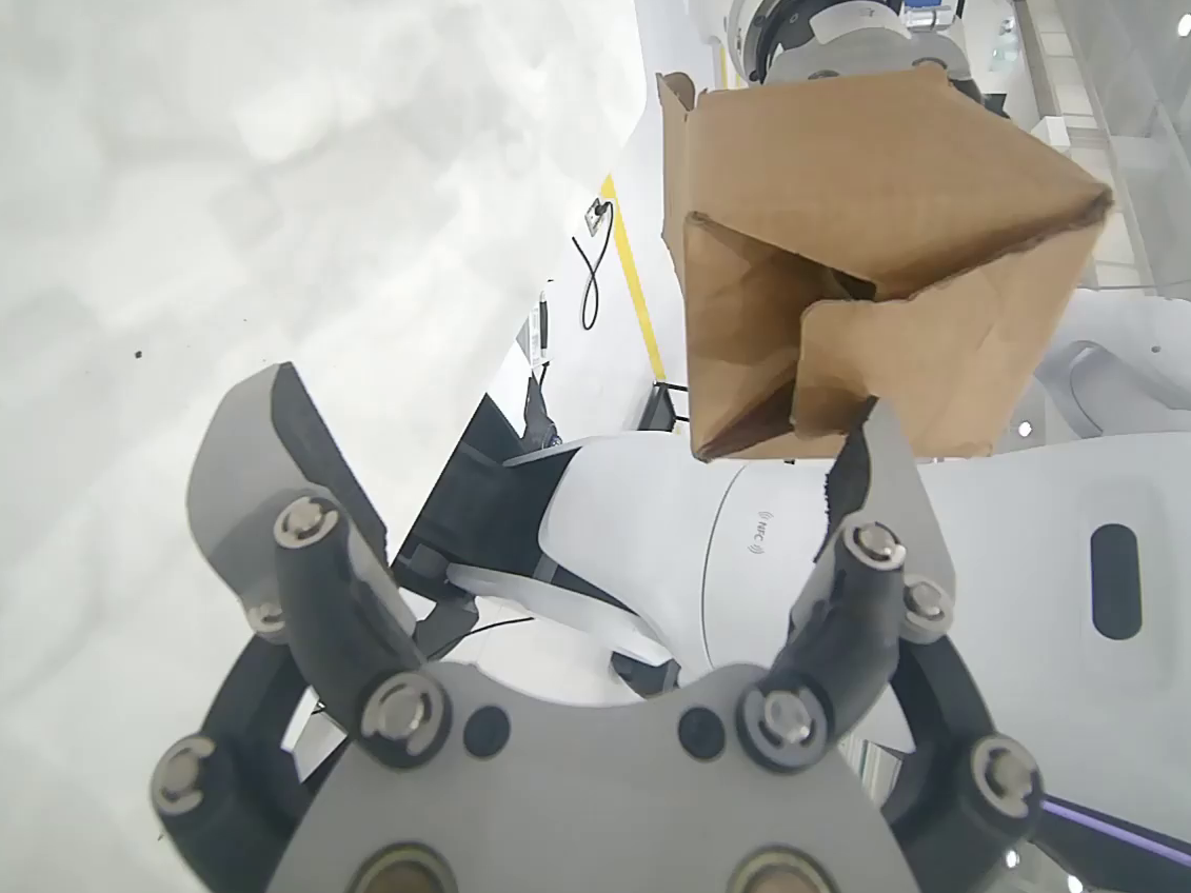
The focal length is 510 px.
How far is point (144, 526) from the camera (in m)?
0.211
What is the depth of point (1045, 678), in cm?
26.7
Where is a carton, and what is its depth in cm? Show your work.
Location: (882, 234)
Edges: (675, 269), (1090, 256)
Apparent size = sqrt((1090 - 675)**2 + (269 - 256)**2) = 415 px
True size ~ 8.4 cm
Distance = focal length * true size / apparent size = 510 * 8.4 / 415 = 10.3 cm
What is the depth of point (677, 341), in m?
2.826
